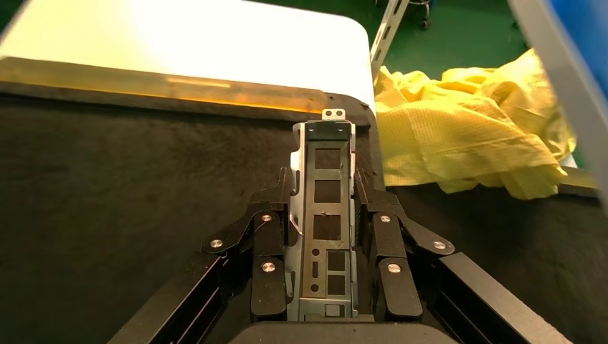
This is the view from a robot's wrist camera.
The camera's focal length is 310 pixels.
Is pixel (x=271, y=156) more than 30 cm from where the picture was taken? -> yep
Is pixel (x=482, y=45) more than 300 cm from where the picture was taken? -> nope
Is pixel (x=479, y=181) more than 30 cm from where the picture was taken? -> yep
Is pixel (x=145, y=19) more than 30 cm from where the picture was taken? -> yep
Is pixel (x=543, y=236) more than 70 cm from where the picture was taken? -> nope
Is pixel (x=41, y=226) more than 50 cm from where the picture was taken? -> nope
